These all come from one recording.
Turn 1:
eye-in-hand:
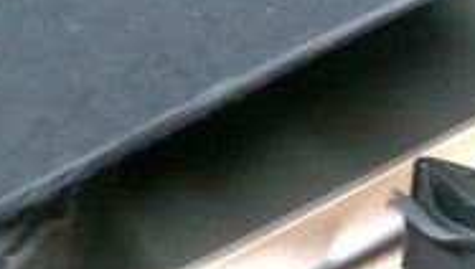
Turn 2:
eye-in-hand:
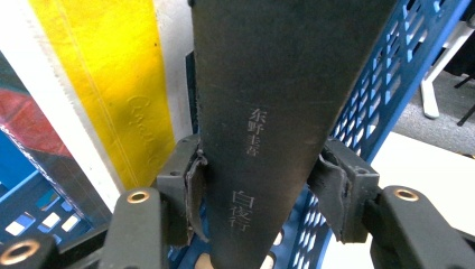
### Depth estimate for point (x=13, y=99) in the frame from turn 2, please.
4.0 inches.

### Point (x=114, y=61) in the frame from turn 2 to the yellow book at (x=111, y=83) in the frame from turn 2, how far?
0.3 inches.

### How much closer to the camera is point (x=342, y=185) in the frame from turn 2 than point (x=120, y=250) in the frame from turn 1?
2.1 inches.

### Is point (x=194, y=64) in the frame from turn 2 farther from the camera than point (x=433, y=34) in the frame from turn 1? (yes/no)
No.

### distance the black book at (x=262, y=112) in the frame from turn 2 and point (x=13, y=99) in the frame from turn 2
4.3 inches.

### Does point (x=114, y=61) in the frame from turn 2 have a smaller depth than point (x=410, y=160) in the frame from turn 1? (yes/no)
Yes.

